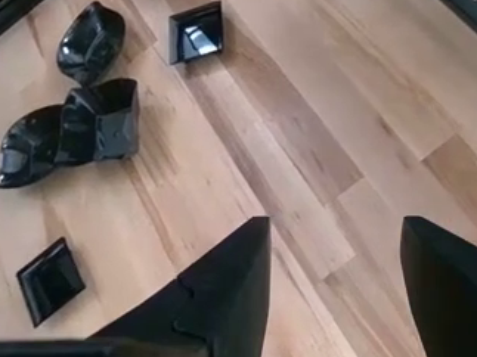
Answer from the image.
- Measured side to side, is the small square black dish at (x=49, y=278) larger than 100 millimeters? (yes/no)
- No
- Give me the depth of the small square black dish at (x=49, y=278).
- I'd say 460 millimeters.
